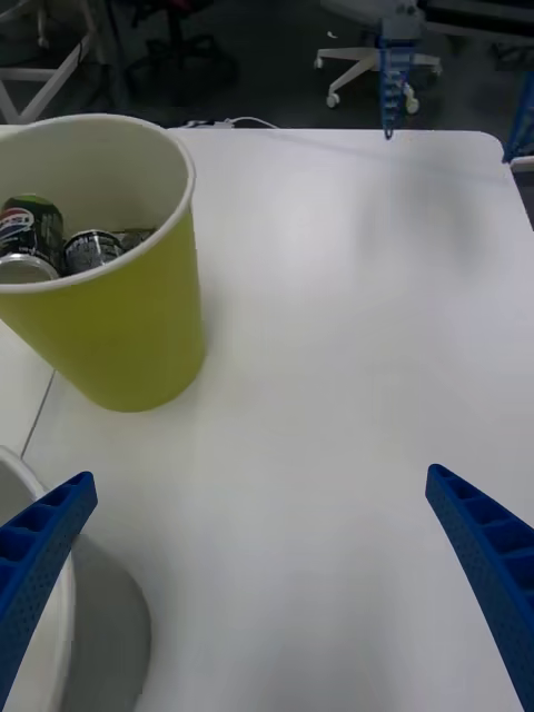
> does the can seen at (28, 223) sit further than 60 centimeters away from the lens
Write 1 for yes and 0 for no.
0
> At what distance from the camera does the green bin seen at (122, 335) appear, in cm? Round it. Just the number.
36
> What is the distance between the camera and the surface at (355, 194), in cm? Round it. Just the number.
66
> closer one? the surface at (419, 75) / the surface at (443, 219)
surface at (443, 219)
